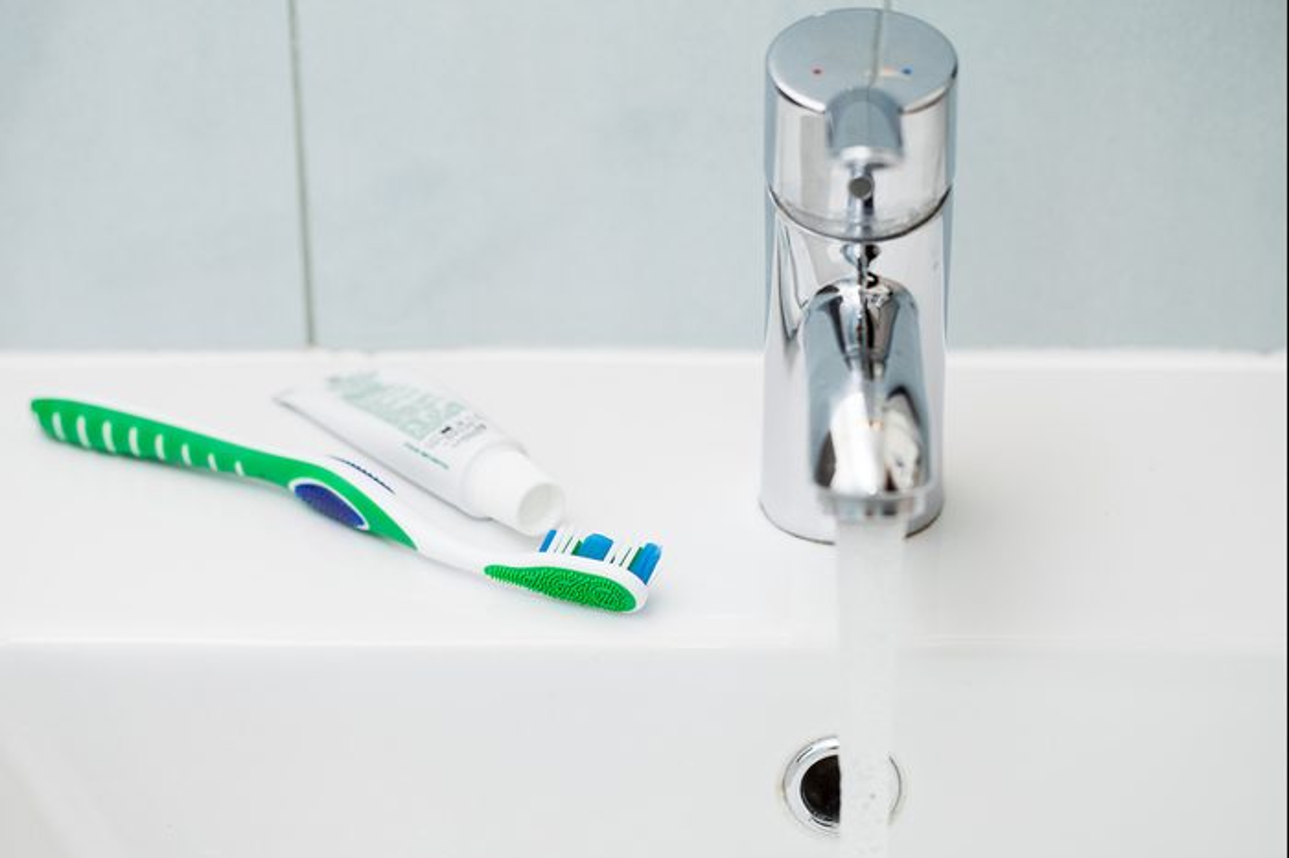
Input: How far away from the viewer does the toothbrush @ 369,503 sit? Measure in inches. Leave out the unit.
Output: 30.1
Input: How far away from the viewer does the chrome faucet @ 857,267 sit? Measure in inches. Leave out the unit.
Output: 27.6
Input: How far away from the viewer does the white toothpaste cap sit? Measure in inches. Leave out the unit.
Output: 29.8
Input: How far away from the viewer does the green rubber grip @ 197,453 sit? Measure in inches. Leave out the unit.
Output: 31.4
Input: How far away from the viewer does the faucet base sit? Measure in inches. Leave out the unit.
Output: 29.8
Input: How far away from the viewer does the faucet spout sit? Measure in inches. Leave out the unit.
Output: 25.9
